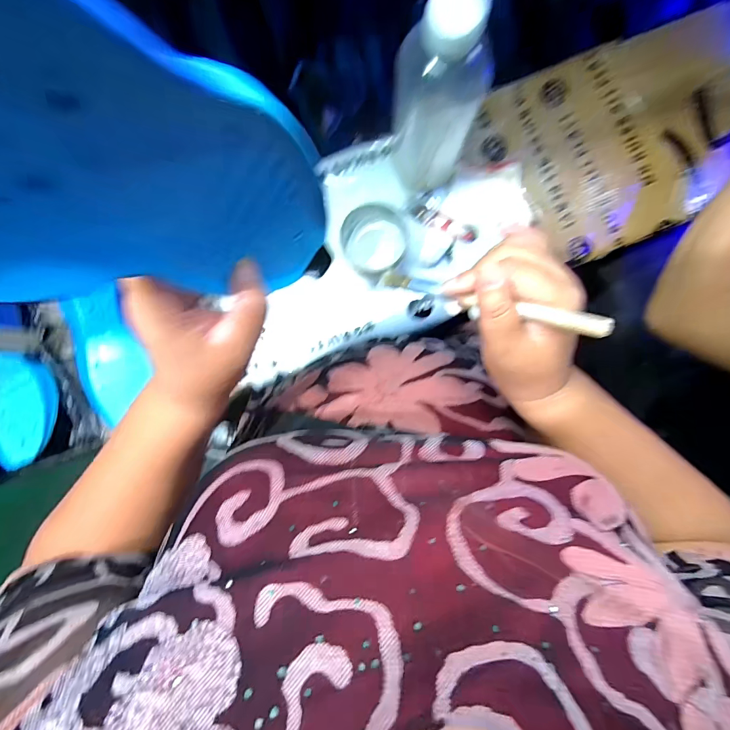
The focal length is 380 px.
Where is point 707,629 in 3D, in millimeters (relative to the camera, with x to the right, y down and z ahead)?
(146, 113, 164)

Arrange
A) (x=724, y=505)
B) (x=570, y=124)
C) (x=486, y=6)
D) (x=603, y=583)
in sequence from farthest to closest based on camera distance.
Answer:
1. (x=570, y=124)
2. (x=724, y=505)
3. (x=486, y=6)
4. (x=603, y=583)

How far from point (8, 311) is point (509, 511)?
667 mm

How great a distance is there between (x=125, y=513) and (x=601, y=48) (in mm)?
737

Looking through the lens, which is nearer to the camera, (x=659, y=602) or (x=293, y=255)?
(x=659, y=602)

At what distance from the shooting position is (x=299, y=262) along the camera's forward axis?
260 mm

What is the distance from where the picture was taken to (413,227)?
49.1cm

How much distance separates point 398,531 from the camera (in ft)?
0.634

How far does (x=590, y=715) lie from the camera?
0.150 meters

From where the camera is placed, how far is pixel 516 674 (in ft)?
0.530

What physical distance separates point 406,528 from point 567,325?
147 mm

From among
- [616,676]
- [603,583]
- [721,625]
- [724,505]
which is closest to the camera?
[616,676]

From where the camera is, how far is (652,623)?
168 mm

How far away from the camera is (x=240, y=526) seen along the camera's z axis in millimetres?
203

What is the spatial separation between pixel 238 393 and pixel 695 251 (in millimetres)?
560

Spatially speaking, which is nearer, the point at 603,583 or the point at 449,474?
the point at 603,583

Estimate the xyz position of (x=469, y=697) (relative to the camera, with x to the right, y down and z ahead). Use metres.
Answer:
(0.043, 0.136, 0.157)

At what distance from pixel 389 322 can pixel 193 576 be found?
1.204 ft

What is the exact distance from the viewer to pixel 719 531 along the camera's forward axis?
284 millimetres

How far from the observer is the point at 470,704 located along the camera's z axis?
0.155 metres

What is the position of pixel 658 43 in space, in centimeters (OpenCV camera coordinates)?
(37.3, -40.8, 48.7)

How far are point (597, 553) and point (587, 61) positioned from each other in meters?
0.600

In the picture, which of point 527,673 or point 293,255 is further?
point 293,255
